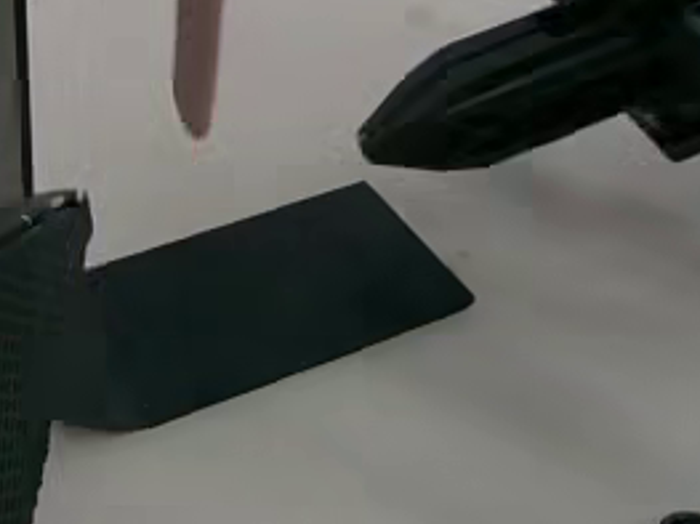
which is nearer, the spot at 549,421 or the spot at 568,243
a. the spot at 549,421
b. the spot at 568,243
a
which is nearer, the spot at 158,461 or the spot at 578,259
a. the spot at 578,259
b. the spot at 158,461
b
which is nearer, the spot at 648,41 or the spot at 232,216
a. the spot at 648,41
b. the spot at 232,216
a
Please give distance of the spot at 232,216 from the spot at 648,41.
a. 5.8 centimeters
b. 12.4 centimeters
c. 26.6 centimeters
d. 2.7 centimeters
b
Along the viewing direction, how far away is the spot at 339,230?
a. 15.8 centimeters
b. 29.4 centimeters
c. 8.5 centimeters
b
